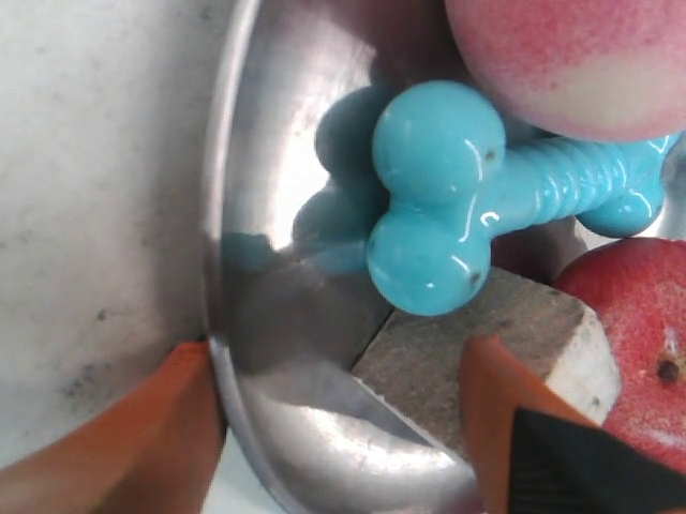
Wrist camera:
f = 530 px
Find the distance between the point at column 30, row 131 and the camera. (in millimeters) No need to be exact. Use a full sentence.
Looking through the camera, the point at column 30, row 131 is about 83 millimeters away.
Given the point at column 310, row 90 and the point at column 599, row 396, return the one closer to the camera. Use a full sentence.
Between the point at column 310, row 90 and the point at column 599, row 396, the one that comes first in depth is the point at column 310, row 90.
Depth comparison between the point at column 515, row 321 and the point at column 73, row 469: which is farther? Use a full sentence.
In terms of distance to the camera, between the point at column 515, row 321 and the point at column 73, row 469 the larger belongs to the point at column 515, row 321.
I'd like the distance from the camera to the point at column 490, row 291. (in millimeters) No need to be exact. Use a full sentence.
The photo places the point at column 490, row 291 at a depth of 140 millimeters.
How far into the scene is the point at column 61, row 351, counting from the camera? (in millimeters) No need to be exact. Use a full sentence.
Measured from the camera, the point at column 61, row 351 is 95 millimeters away.
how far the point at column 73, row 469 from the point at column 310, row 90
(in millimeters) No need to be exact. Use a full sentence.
The distance of the point at column 73, row 469 from the point at column 310, row 90 is about 75 millimeters.
